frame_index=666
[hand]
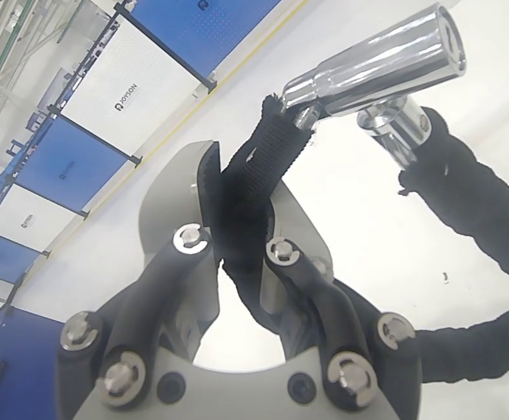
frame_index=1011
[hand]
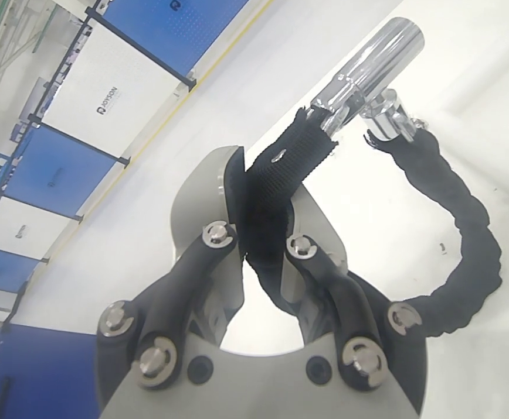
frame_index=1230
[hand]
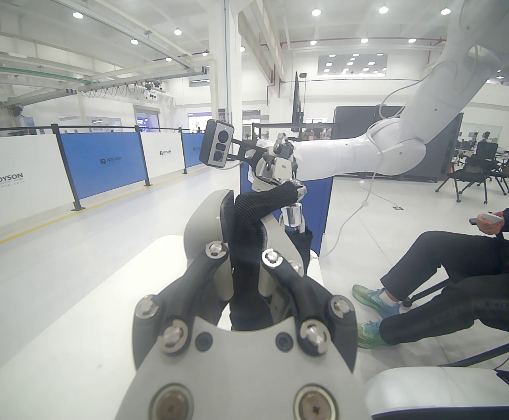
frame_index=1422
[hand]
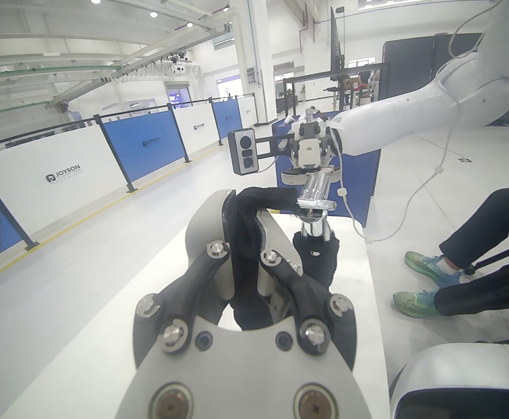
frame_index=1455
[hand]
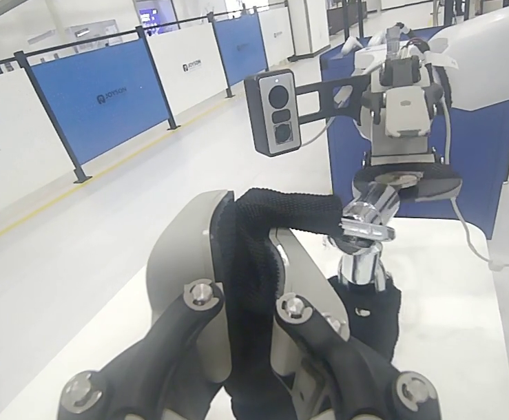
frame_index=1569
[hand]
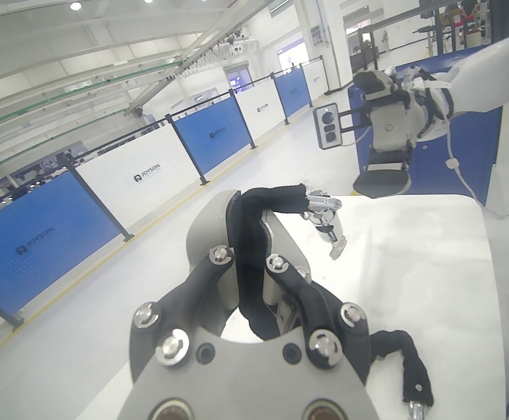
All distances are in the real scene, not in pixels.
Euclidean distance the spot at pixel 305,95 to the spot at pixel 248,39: 267 cm
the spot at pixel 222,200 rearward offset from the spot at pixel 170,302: 4 cm
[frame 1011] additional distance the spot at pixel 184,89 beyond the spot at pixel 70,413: 240 cm
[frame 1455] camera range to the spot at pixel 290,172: 233 cm
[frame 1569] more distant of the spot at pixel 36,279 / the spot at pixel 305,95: The spot at pixel 305,95
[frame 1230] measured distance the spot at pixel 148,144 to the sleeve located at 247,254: 428 cm
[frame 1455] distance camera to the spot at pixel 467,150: 114 cm
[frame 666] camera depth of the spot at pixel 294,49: 227 cm
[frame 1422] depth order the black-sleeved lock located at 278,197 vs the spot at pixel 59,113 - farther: The spot at pixel 59,113
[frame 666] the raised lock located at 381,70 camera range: 8 cm
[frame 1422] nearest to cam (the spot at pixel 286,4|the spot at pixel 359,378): The spot at pixel 359,378
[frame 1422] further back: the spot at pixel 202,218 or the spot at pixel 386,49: The spot at pixel 386,49
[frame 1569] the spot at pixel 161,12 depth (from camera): 429 cm
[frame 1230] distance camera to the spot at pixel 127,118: 555 cm
